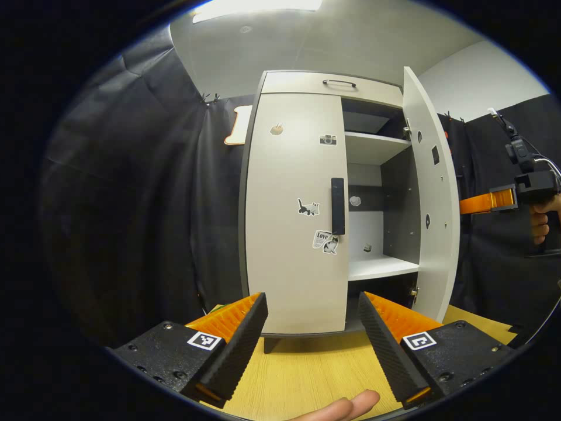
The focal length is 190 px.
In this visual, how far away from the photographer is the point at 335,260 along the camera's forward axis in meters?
0.413

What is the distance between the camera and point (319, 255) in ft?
1.362

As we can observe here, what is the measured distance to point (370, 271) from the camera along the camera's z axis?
1.475ft

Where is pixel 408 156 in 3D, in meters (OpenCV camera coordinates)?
(0.402, -0.202, 0.476)

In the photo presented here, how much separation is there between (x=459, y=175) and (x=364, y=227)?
714mm

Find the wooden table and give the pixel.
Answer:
[314,368]

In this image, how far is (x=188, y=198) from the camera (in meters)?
0.852

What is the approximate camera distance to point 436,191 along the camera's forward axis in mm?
333

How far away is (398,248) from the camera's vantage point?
55.6 centimetres

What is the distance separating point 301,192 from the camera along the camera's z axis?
0.426 metres

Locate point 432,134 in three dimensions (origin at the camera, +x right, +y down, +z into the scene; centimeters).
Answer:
(36.1, -22.0, 30.8)

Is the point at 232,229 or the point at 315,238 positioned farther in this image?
the point at 232,229

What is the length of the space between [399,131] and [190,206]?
3.211 ft

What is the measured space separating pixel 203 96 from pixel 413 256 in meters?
1.308

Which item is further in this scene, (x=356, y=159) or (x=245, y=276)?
(x=356, y=159)

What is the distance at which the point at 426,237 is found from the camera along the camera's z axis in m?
0.383

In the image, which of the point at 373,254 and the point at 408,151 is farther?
the point at 373,254

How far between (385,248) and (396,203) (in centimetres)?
22.6

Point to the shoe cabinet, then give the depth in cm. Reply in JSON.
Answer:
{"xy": [296, 210], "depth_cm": 42.4}
